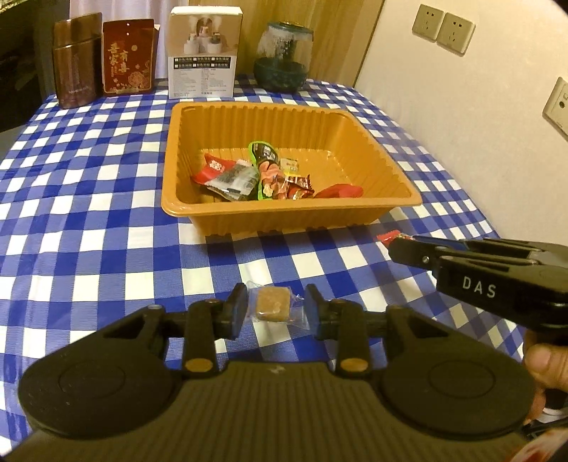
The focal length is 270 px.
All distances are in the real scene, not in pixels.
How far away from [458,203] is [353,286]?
0.33 meters

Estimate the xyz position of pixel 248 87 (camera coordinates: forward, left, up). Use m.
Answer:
(0.542, 0.065, 0.311)

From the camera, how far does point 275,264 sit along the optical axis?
255 mm

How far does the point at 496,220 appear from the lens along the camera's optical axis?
38.2 cm

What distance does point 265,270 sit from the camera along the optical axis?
9.78 inches

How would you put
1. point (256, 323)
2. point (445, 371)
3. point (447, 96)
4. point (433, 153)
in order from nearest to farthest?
point (445, 371), point (256, 323), point (447, 96), point (433, 153)

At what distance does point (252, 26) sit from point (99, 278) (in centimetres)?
60.3

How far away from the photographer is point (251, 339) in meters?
0.20

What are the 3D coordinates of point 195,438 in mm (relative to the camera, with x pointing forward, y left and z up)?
(36, 16, -41)

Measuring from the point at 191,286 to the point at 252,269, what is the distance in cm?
6.0

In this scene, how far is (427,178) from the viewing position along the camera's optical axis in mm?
439

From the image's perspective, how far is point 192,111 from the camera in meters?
0.32

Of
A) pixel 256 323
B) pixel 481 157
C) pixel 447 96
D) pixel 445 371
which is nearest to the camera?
pixel 445 371

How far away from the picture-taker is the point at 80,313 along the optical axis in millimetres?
173

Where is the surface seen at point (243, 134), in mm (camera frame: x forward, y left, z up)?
(362, 48, 128)

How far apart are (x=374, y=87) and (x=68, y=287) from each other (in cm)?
79.4

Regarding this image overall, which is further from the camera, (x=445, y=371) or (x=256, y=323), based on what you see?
(x=256, y=323)

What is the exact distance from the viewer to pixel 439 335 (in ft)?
0.23

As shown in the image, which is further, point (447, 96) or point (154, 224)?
point (447, 96)

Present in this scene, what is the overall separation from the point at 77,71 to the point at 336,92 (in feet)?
2.05

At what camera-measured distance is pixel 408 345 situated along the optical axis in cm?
6.4

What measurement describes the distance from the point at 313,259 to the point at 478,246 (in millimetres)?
160

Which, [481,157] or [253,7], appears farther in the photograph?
[253,7]
